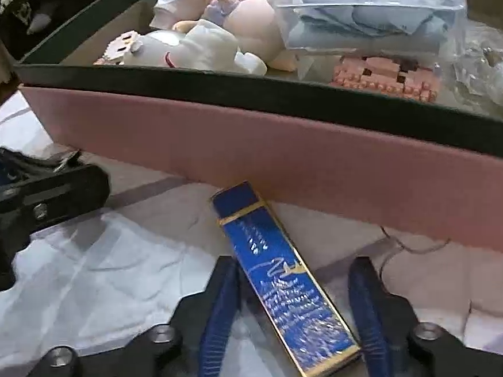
versus the doll, is the slim blue box at (x=281, y=272) farther or closer in camera depth? Closer
To get the slim blue box at (x=281, y=272) to the doll, which way does it have to go in the frame: down or up? Up
From this view, does the slim blue box at (x=281, y=272) appear wider than 3cm? No
